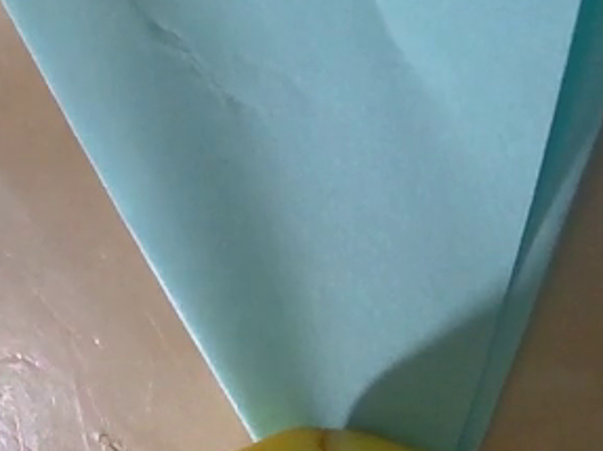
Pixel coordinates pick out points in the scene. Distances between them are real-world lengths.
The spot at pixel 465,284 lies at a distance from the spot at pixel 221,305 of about 1.1 inches.
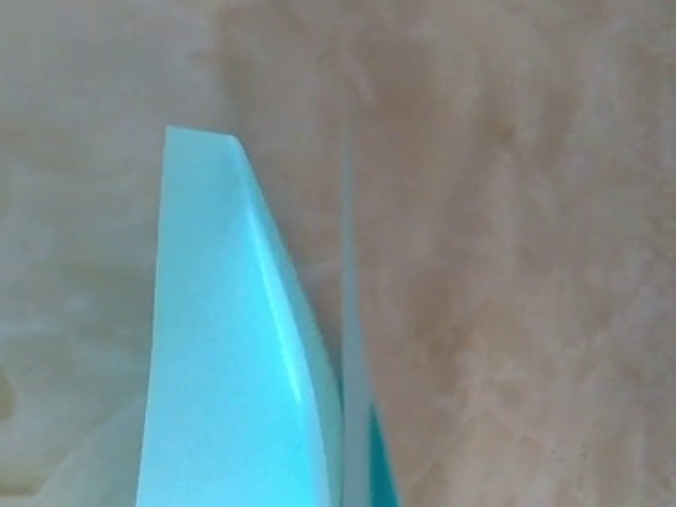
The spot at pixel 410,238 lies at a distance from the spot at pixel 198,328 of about 3.4 inches.
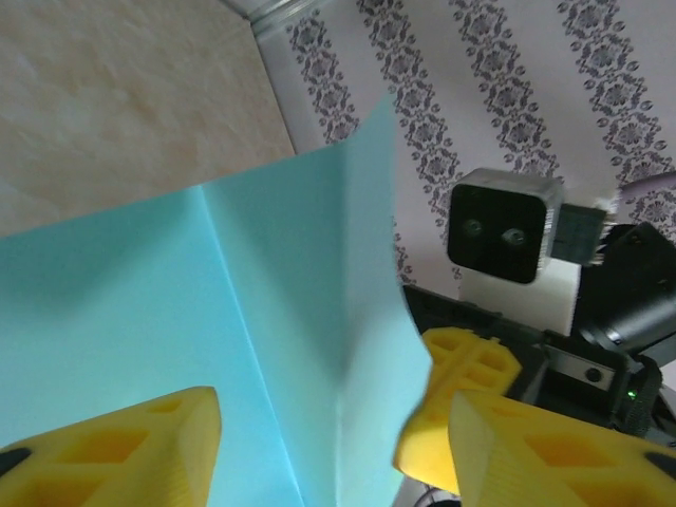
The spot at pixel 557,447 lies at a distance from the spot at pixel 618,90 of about 27.2 inches.
